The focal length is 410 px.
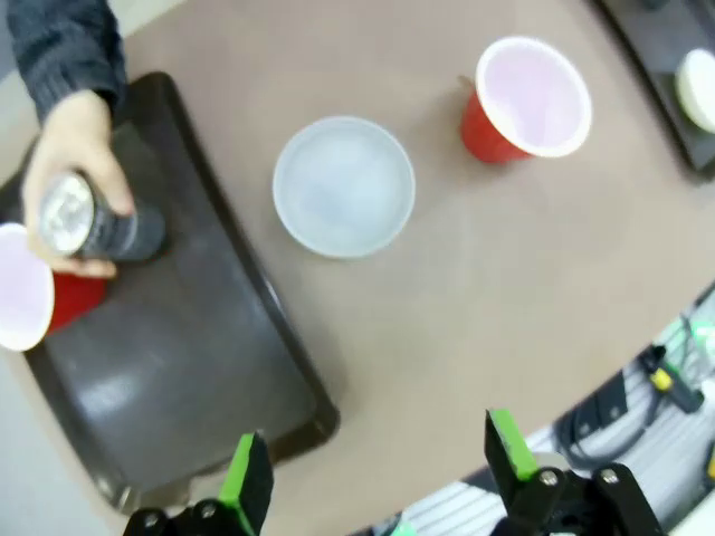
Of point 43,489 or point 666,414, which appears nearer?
point 43,489

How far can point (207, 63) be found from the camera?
13.38 inches

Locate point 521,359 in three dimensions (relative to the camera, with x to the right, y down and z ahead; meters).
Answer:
(0.176, 0.084, 0.383)

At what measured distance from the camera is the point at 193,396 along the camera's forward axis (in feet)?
1.156

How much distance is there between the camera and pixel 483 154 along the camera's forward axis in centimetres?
35.2

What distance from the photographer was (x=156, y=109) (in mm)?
335

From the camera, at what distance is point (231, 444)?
0.360 meters

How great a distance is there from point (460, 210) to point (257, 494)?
326 millimetres

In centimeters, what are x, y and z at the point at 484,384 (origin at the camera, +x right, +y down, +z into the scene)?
(13.7, 10.9, 38.5)

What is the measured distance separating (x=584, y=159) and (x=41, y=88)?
501mm

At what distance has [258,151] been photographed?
35.1 centimetres

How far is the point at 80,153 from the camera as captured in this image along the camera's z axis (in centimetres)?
21.8

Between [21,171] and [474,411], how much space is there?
53.3cm

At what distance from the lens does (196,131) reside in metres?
0.343

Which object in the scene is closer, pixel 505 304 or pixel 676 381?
pixel 505 304

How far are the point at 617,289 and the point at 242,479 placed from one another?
1.424 ft

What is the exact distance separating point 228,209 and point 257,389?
0.167 metres

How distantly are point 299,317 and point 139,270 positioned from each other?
15.8 cm

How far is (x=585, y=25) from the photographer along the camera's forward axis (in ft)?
1.175

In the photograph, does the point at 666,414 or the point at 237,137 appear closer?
the point at 237,137

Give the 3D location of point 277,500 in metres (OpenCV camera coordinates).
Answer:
(-0.074, 0.232, 0.371)
